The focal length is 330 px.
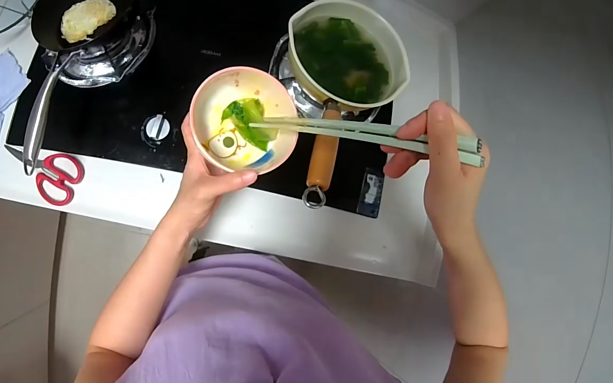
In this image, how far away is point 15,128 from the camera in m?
0.410

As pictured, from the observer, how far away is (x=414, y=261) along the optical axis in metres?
0.615

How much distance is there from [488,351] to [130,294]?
420mm

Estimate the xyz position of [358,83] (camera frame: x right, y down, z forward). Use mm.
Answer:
(89, -175, 505)

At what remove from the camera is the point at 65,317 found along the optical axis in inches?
39.53

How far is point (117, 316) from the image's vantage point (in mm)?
305

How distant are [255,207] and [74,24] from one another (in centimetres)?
46.6

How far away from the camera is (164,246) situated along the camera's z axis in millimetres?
327

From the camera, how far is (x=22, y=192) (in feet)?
1.354

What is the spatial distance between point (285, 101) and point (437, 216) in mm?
203

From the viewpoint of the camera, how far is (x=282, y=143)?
359 mm

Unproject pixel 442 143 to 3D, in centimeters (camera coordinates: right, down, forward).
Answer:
(9.6, -3.5, 21.2)

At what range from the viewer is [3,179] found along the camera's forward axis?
1.304 feet

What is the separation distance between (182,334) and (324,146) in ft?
0.902

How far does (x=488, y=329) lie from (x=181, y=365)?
320 millimetres

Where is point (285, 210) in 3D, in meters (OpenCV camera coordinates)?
(-0.036, 0.033, 0.554)

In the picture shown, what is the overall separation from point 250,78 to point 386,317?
2.118 feet

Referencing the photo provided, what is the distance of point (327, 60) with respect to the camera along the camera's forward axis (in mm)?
494
